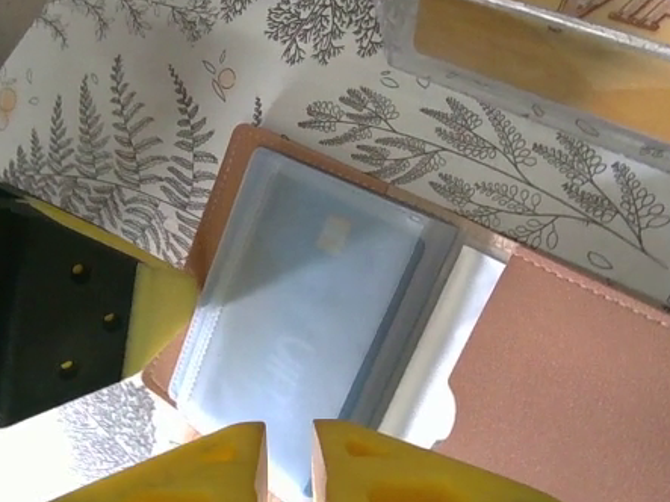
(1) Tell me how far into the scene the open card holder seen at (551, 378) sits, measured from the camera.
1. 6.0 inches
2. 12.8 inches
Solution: 1
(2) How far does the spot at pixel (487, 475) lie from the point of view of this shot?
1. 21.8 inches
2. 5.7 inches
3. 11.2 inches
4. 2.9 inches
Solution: 4
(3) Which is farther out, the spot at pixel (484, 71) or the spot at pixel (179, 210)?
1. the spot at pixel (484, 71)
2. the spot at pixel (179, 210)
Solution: 2
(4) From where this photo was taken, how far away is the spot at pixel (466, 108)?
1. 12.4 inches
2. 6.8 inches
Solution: 2
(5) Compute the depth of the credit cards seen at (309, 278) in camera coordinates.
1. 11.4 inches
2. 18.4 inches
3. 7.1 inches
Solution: 3
